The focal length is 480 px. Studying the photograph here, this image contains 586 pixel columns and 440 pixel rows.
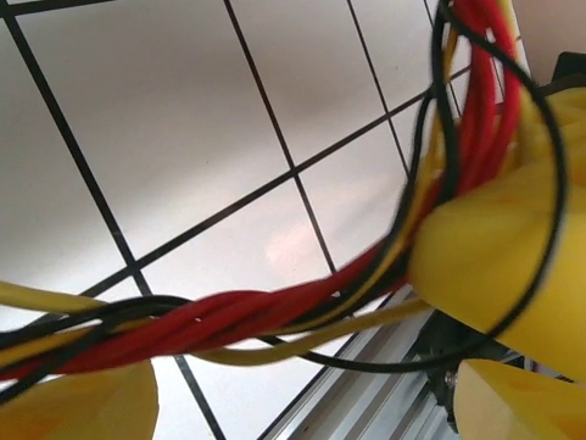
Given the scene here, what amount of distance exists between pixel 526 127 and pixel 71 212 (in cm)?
15.0

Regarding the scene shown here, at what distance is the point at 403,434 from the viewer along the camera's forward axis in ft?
0.987

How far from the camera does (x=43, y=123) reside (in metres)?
0.168

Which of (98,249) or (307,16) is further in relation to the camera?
(307,16)

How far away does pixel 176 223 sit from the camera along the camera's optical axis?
0.202 m

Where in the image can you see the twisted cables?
(216,332)

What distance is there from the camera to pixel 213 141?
21.8 centimetres

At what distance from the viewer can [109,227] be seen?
18.2 cm

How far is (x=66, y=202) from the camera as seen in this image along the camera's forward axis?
172 mm

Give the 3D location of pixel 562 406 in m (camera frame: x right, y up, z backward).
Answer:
(0.041, -0.028, -0.073)

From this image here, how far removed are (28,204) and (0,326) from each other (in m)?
0.040

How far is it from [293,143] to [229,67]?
0.167ft

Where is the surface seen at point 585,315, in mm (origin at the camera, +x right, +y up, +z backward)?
(43, -14, -71)

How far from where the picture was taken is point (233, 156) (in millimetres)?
225

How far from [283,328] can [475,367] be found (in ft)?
0.116

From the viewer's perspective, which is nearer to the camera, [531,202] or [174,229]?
[531,202]

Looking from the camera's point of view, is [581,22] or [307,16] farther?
[581,22]

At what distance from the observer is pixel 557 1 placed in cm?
52.5
